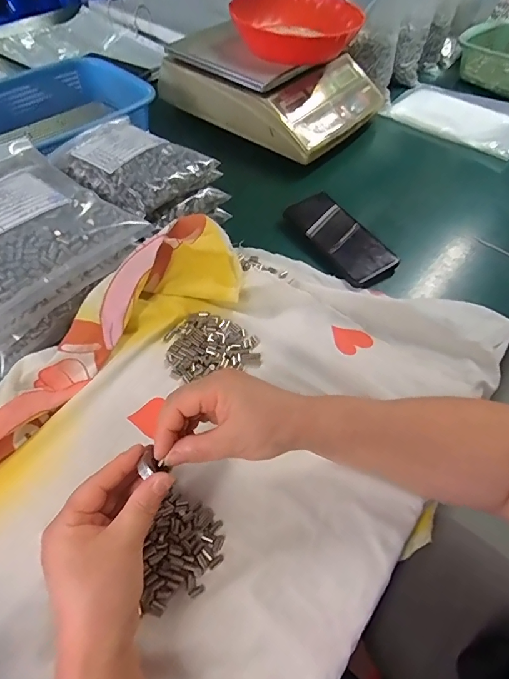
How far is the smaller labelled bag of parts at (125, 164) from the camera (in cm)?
52.2
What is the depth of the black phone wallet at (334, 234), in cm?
56.0
